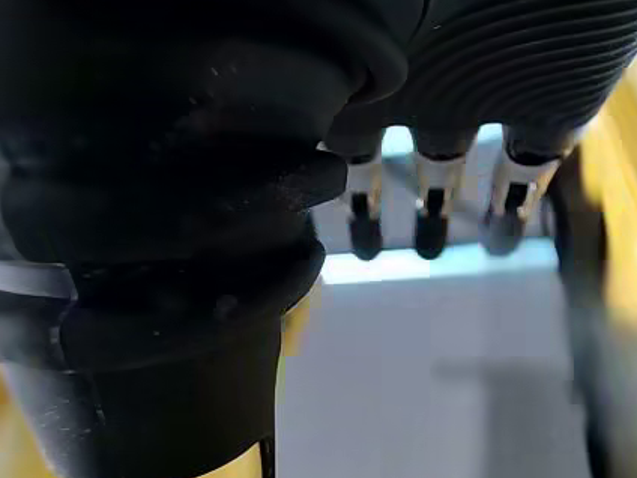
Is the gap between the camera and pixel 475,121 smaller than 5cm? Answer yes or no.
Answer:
no
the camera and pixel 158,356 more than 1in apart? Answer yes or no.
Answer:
yes
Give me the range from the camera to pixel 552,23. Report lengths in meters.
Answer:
Close to 0.08m.
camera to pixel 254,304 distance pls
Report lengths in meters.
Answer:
0.07m or so.
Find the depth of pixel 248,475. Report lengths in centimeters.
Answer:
Roughly 8cm from the viewpoint.
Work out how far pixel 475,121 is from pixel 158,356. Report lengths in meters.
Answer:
~0.08m
